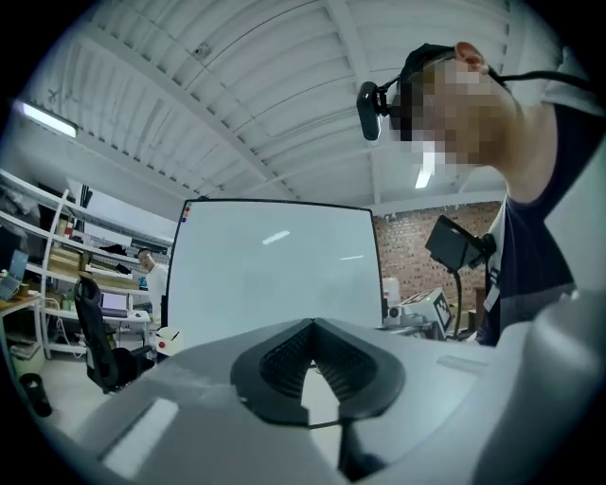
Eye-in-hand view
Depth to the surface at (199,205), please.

0.705 m, roughly.

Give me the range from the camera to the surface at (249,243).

About 0.699 m.

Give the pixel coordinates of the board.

(275,274)

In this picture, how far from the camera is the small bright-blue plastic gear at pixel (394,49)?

I can't see the small bright-blue plastic gear here.

